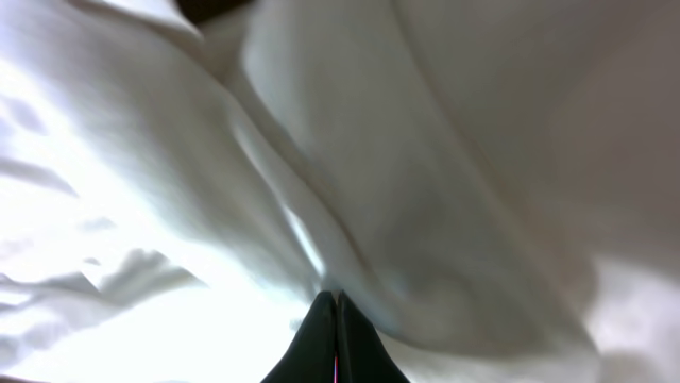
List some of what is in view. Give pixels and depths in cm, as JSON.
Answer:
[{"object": "shirt", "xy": [214, 214], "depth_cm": 11.9}]

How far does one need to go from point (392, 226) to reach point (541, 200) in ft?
0.133

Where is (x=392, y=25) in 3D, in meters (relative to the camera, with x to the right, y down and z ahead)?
(0.014, -0.040, 0.083)

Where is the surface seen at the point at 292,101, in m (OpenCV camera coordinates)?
(-0.012, -0.025, 0.097)

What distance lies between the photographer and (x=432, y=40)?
8.2cm

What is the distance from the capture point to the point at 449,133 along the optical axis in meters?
0.089

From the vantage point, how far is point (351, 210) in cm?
10.4

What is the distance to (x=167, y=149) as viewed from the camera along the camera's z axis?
0.381 ft

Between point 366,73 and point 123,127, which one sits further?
point 123,127

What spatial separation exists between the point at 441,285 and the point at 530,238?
29 millimetres

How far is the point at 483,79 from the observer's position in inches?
3.30

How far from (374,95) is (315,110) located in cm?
1.7

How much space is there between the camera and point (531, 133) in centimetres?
8.6

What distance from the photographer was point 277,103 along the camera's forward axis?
0.098 meters

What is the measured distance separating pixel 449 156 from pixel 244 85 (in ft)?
0.201

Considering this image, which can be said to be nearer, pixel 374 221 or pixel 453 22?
pixel 453 22

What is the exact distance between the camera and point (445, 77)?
0.085 m

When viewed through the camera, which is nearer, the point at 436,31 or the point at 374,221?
the point at 436,31
